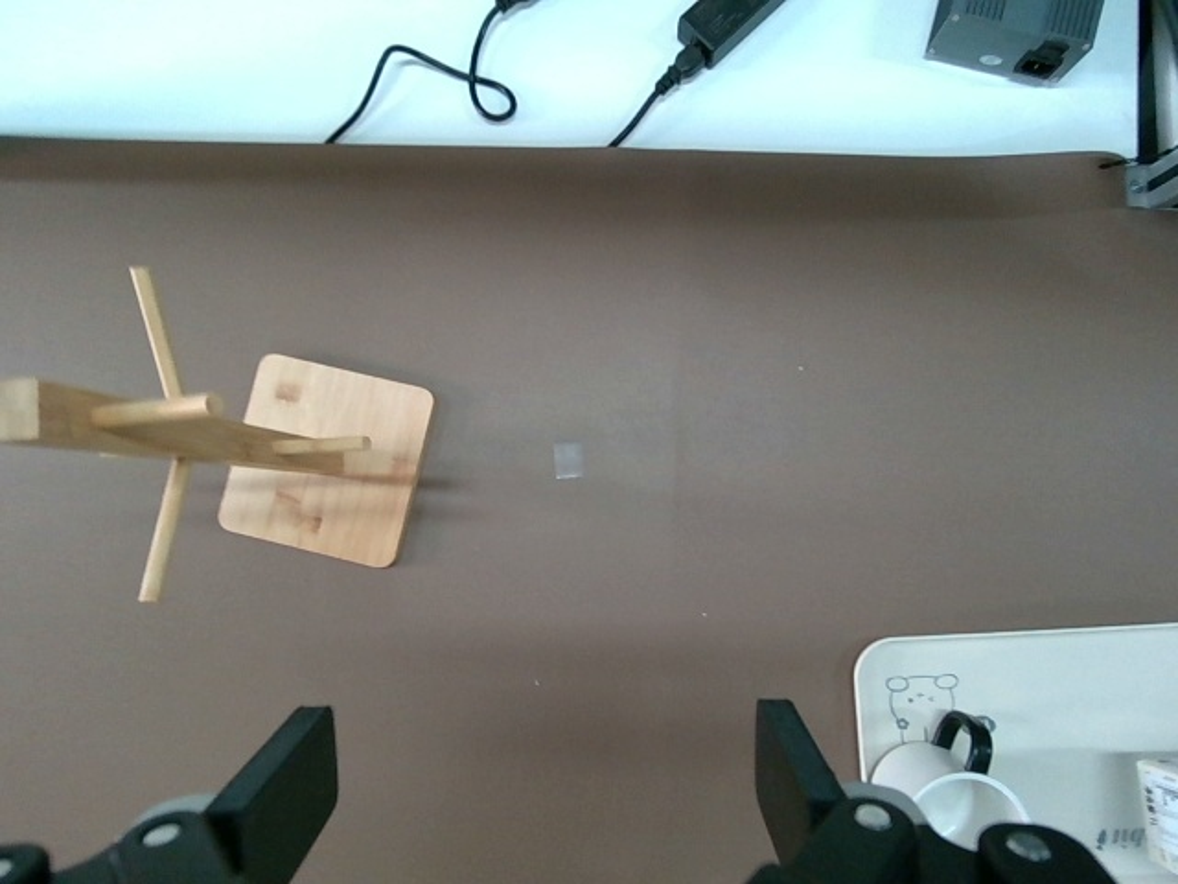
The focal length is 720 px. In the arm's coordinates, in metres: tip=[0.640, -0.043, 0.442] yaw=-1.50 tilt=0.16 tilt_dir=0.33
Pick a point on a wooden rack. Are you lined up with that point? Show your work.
Wooden rack: at (256, 452)
Where the gripper would land: (607, 555)
Error right in the image ~ -0.227 m
Error up in the image ~ 0.086 m
Image right, in the arm's axes = (cos(yaw), sin(yaw)) = (cos(-1.50), sin(-1.50)) = (0.071, -0.997)
Image up, in the arm's axes = (-sin(yaw), cos(yaw)) = (0.997, 0.071)
Move = error right * image right + error up * image up = -0.227 * (0.071, -0.997) + 0.086 * (0.997, 0.071) = (0.070, 0.232) m
Goal = tip + move = (0.640, -0.043) + (0.070, 0.232) = (0.710, 0.189) m
Distance to move = sqrt(0.070**2 + 0.232**2) = 0.242 m
Lined up (within 0.02 m)? 0.242 >= 0.02, so no
